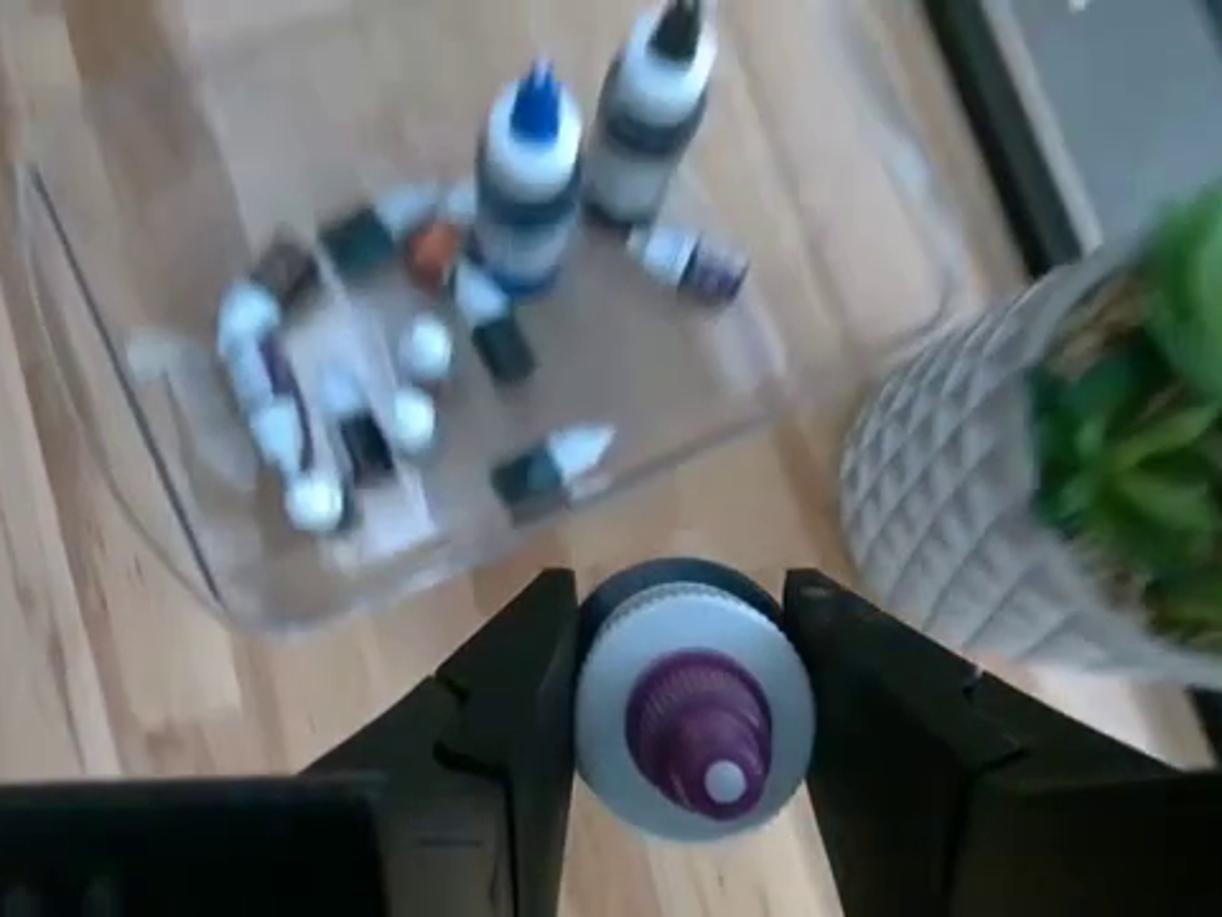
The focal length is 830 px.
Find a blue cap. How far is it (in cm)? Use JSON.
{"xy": [535, 110], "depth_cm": 22.9}
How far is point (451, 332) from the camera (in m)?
0.322
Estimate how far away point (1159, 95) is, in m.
1.496
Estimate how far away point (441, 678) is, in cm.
7.4
